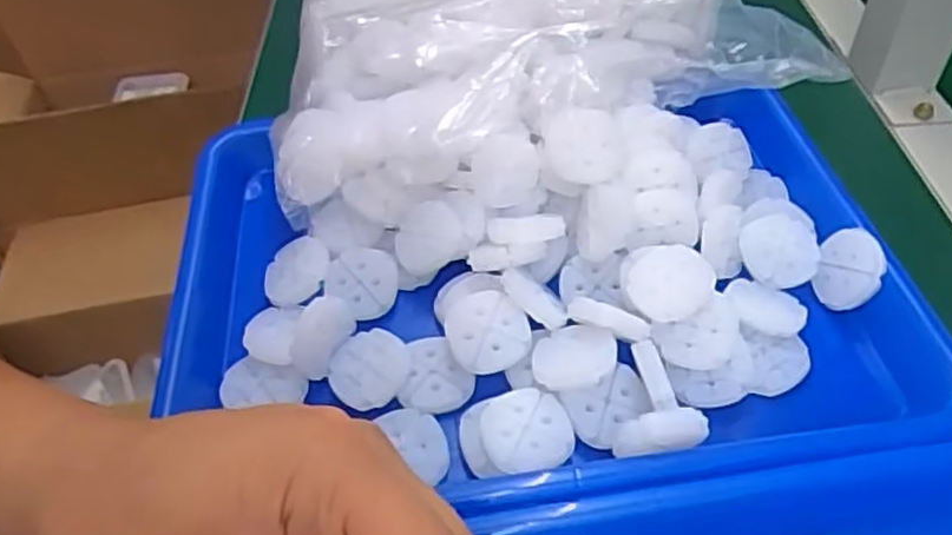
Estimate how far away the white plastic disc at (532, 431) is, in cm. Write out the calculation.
Endpoints: (478, 430), (573, 430)
Physical size ≈ 3.8 cm
Apparent size = 573 - 478 = 95 px
Focal length ≈ 760 px
Depth = focal length * physical size / apparent size = 760 * 3.8 / 95 = 30.4 cm
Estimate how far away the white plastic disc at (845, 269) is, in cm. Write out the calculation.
Endpoints: (849, 228), (849, 310)
Physical size ≈ 3.9 cm
Apparent size = 310 - 228 = 82 px
Depth = focal length * physical size / apparent size = 760 * 3.9 / 82 = 36.1 cm
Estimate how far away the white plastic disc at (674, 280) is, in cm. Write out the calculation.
Endpoints: (620, 281), (716, 281)
Physical size ≈ 4.3 cm
Apparent size = 716 - 620 = 96 px
Depth = focal length * physical size / apparent size = 760 * 4.3 / 96 = 34.0 cm
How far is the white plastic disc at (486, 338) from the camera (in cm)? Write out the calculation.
Endpoints: (444, 332), (531, 332)
Physical size ≈ 3.8 cm
Apparent size = 531 - 444 = 87 px
Depth = focal length * physical size / apparent size = 760 * 3.8 / 87 = 33.2 cm
